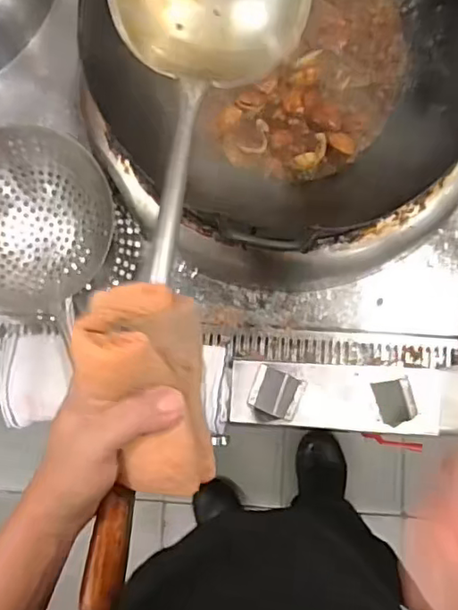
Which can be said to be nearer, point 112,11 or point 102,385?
point 102,385

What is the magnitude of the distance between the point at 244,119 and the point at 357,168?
146 millimetres

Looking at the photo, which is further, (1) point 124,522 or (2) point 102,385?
(1) point 124,522

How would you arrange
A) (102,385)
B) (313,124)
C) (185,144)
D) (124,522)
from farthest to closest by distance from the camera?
(313,124)
(185,144)
(124,522)
(102,385)

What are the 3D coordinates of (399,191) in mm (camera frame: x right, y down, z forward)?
(173, -112, 626)

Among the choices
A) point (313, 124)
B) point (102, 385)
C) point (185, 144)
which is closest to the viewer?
point (102, 385)

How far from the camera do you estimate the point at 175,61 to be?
482 mm

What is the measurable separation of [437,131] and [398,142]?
39 mm

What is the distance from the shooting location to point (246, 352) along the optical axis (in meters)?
0.80

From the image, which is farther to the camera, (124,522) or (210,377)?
(210,377)

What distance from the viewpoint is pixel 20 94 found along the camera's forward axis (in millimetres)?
872

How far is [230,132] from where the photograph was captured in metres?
0.69

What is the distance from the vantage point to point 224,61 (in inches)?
18.92

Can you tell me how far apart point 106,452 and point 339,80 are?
21.83 inches

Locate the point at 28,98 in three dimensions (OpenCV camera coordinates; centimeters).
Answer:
(-29.1, -29.1, 87.0)

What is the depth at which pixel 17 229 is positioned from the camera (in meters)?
0.80

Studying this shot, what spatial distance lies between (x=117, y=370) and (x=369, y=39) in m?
0.57

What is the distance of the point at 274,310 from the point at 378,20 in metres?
0.36

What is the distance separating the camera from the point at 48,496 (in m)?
0.35

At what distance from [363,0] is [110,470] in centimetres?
65.0

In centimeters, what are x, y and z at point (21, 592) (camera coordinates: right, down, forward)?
(-13.2, 18.4, 34.9)

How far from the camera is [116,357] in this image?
31.3 cm

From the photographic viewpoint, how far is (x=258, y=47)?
1.557 feet
